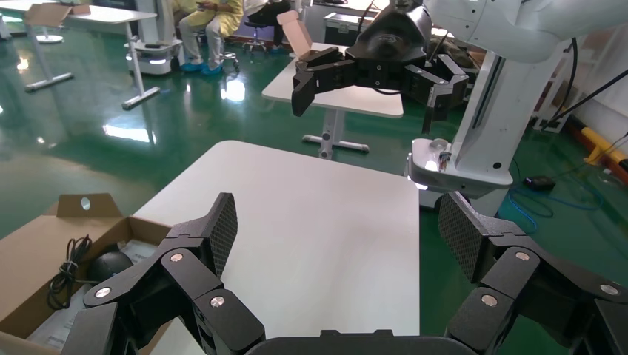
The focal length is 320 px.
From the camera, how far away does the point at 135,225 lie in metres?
0.61

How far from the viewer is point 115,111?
282.2cm

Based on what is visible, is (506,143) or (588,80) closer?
(506,143)

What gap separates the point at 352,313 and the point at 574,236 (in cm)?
216.1

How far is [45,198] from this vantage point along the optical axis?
1833 millimetres

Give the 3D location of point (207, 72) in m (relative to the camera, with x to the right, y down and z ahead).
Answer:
(-1.270, -1.300, 3.810)

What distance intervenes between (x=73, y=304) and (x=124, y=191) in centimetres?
161.5

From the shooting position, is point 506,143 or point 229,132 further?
point 229,132

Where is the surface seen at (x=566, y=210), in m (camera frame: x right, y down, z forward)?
(1.777, 0.205, 2.256)

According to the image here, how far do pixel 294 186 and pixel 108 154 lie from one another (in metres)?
2.00

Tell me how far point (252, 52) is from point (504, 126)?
13.127ft

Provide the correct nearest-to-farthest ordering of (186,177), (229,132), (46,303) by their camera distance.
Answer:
(46,303) → (186,177) → (229,132)

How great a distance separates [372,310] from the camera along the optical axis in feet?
1.83

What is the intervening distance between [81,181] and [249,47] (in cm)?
334.4

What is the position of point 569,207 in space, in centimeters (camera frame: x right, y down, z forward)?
(182.4, 18.6, 228.2)

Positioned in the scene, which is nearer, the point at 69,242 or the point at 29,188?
the point at 69,242

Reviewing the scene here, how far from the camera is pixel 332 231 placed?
0.71 meters

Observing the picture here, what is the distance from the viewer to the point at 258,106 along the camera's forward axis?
3.14m

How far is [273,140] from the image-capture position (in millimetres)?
2590

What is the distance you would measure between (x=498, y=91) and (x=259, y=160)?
4.245 feet

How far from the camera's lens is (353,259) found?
2.128ft

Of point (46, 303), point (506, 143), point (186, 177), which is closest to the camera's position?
point (46, 303)

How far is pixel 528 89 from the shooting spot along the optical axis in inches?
60.43
